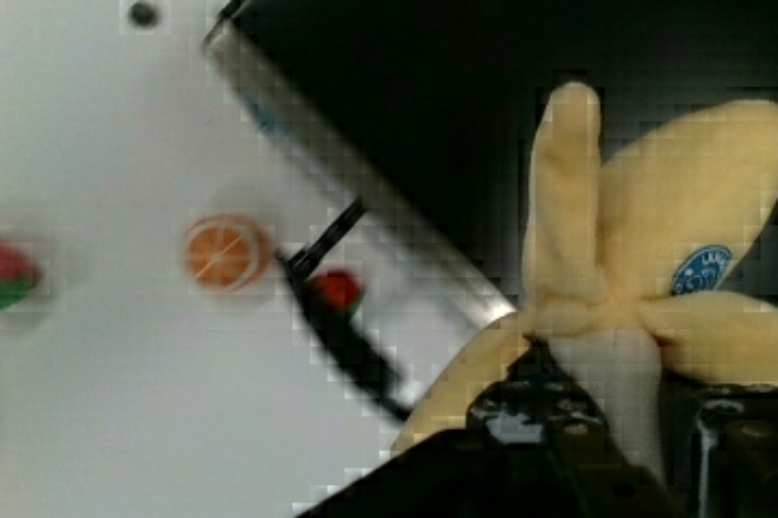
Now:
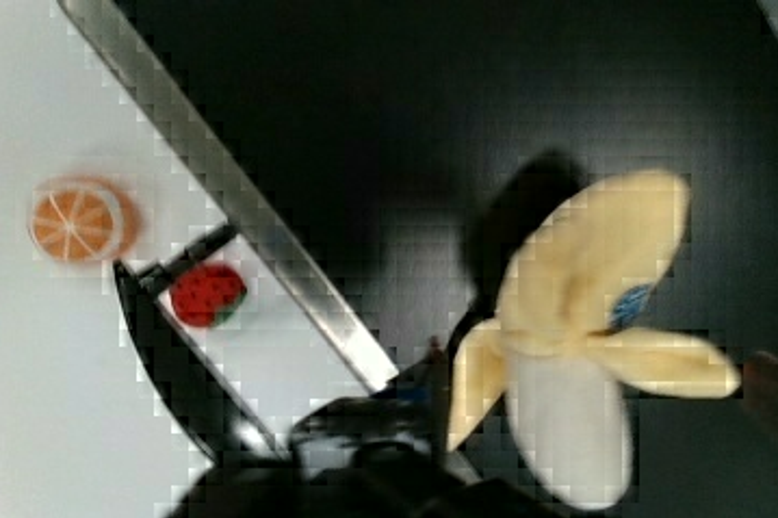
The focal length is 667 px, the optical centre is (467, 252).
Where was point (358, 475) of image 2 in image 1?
on the gripper
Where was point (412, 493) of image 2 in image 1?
on the gripper
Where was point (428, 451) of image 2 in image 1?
on the gripper
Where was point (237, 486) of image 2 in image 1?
on the gripper
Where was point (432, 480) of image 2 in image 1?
on the gripper
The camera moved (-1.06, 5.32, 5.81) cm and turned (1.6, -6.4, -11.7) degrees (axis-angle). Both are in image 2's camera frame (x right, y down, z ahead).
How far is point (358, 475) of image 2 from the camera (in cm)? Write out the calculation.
Same point in image 1: it moves with the camera, so can't triangulate
Depth ≈ 10.4 cm
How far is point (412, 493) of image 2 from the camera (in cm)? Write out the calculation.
Same point in image 1: it moves with the camera, so can't triangulate
Depth ≈ 9.4 cm
